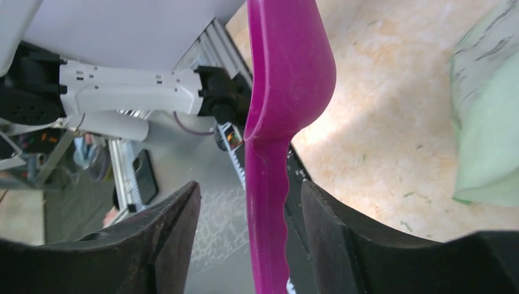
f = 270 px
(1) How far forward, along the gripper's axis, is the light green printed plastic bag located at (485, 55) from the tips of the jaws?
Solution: 5.5 inches
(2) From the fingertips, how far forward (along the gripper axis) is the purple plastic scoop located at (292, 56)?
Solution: 0.9 inches
